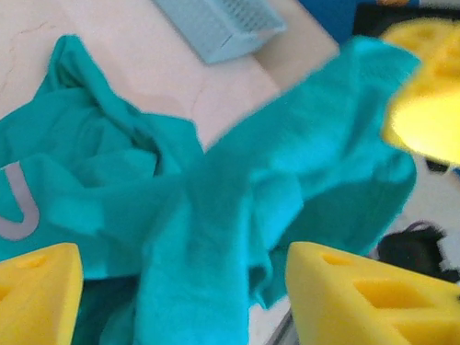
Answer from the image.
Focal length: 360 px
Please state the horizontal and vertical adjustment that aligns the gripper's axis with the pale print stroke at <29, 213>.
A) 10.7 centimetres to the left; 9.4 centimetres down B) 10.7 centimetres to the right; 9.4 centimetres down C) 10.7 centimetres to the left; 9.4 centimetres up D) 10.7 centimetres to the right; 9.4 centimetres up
A)
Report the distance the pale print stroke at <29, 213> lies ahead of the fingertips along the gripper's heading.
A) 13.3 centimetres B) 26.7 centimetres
A)
